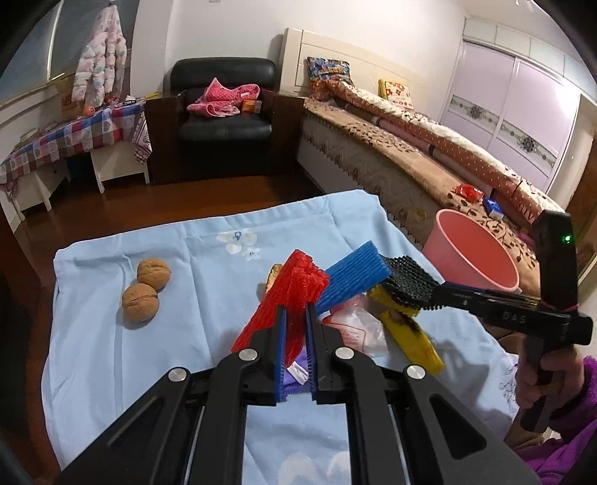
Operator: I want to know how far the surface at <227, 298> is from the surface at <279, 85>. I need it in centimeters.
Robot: I get 185.2cm.
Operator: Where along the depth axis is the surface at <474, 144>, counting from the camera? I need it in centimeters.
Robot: It's 61.6cm away.
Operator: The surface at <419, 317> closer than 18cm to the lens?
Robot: nope
